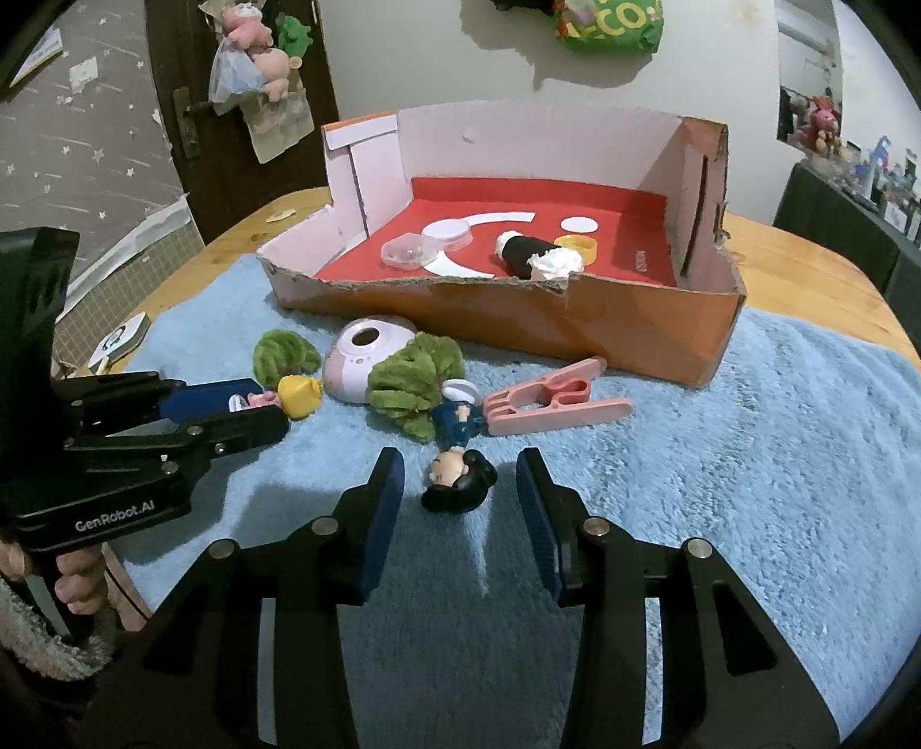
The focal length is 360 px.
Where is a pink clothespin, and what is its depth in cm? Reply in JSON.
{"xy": [564, 391], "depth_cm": 14.2}
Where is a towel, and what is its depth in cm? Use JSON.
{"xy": [714, 472], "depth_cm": 11.4}
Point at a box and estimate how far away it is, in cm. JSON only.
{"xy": [650, 173], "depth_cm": 24.2}
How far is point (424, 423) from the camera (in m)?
0.14
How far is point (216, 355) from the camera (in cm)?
21.4
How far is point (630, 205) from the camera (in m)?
0.27
